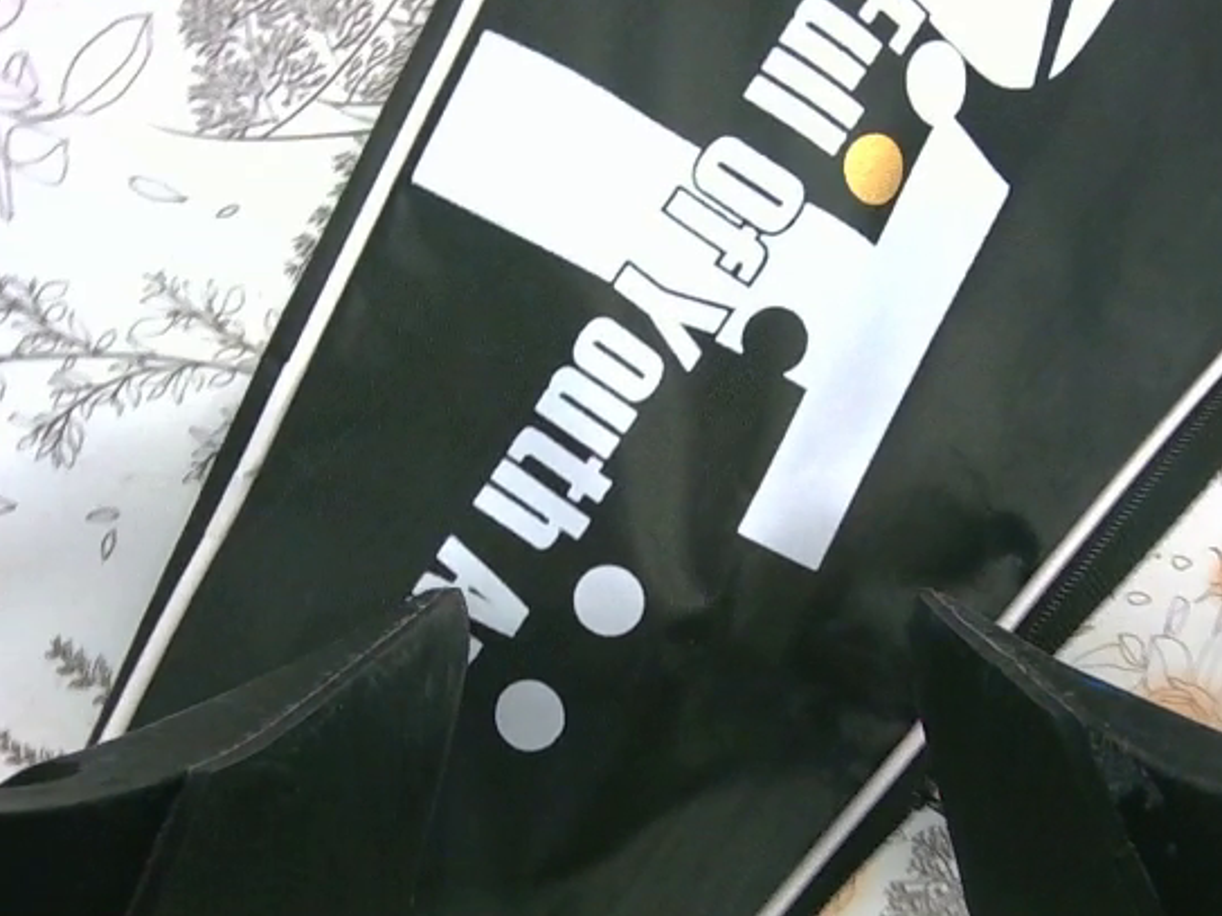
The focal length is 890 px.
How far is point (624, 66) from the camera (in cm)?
16.9
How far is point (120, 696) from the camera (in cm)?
16.4
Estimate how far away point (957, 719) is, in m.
0.126
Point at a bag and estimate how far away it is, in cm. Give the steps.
Location: (1000, 203)
Edges: (394, 93), (1033, 598)
Size in the image = sqrt((1033 - 394)^2 + (598 - 93)^2) = 814 px
True size: about 17.9 cm
Depth = focal length * true size / size in the image = 890 * 17.9 / 814 = 19.6 cm
